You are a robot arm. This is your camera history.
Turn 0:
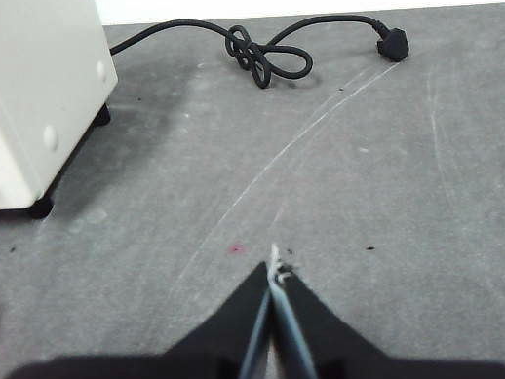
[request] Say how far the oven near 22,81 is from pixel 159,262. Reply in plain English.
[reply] About 5.8 inches, straight-line.
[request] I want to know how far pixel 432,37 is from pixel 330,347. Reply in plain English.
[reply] Around 22.9 inches.
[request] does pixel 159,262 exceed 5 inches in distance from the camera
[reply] Yes
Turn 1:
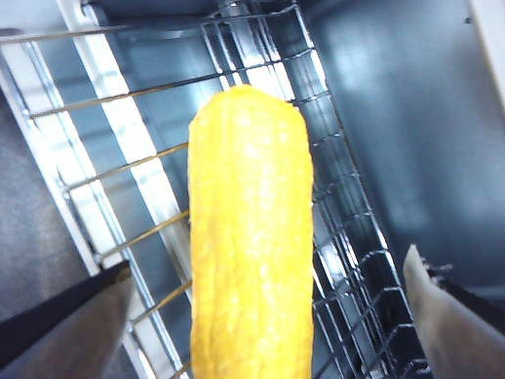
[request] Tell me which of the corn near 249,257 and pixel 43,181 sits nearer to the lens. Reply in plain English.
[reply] Closer: the corn near 249,257
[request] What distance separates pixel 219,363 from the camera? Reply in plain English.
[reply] Maybe 4.3 inches.
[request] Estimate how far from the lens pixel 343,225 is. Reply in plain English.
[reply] Somewhere near 12.0 inches.
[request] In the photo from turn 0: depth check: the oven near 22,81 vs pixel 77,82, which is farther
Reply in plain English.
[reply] I think pixel 77,82.
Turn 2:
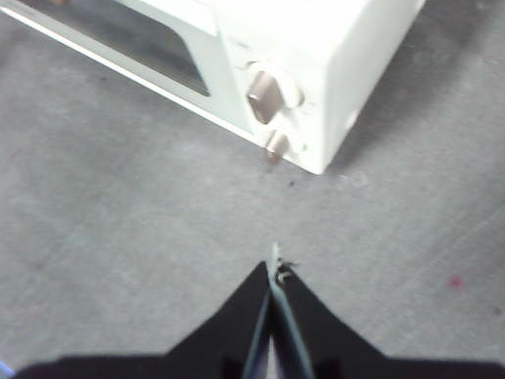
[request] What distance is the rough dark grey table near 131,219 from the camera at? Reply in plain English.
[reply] Somewhere near 15.7 inches.
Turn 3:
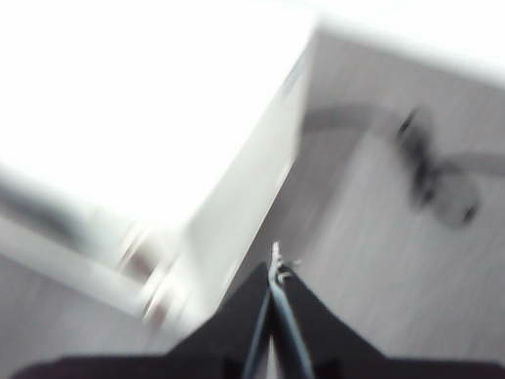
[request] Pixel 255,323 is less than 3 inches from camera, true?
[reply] No
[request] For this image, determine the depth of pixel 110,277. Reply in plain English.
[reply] Somewhere near 15.6 inches.
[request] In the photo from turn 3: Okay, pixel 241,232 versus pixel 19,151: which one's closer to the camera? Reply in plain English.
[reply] Pixel 19,151 sits closer.
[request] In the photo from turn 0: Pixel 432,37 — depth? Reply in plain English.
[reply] Depth: 22.4 inches.
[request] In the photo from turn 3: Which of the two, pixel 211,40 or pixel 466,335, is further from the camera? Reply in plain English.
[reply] I'd go with pixel 466,335.
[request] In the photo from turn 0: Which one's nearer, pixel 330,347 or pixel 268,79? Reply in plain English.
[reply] Pretty sure it's pixel 330,347.
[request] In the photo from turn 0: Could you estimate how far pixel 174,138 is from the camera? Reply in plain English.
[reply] Depth: 16.5 inches.
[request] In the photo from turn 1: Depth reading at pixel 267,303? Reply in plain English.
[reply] The depth is 4.4 inches.
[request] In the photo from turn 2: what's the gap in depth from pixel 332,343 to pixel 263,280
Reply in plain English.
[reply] Looks like 1.2 inches.
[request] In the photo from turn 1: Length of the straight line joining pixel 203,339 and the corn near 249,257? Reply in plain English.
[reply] I'd say 0.9 inches.
